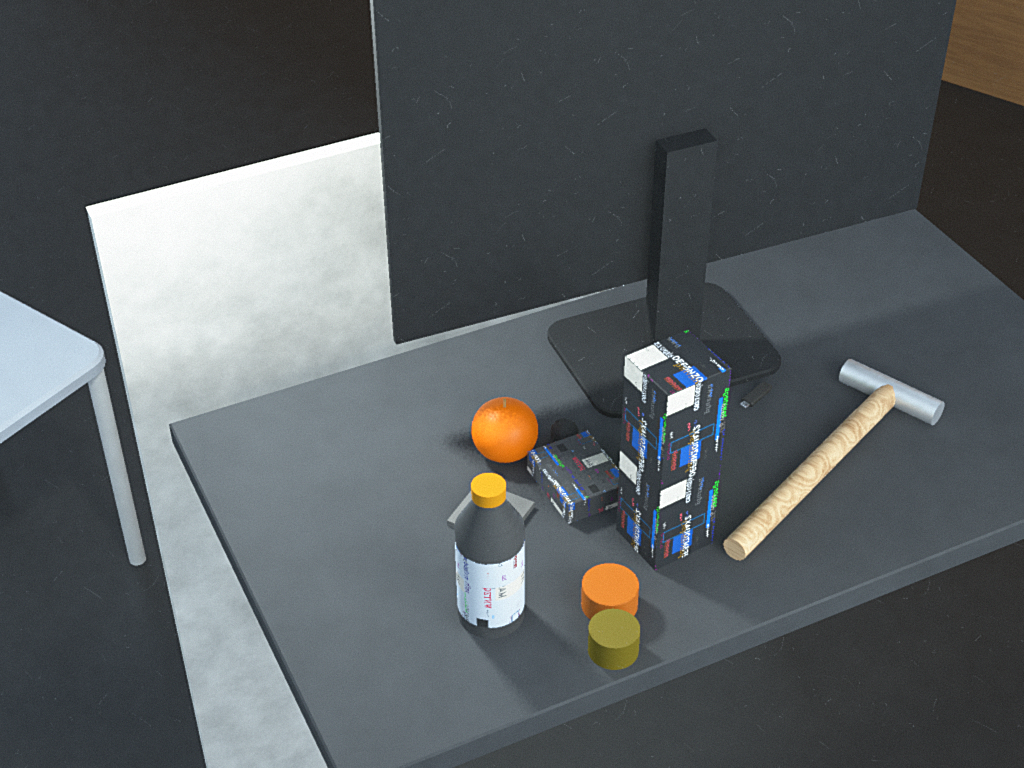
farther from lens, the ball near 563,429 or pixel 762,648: pixel 762,648
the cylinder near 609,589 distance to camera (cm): 146
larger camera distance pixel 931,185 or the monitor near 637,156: pixel 931,185
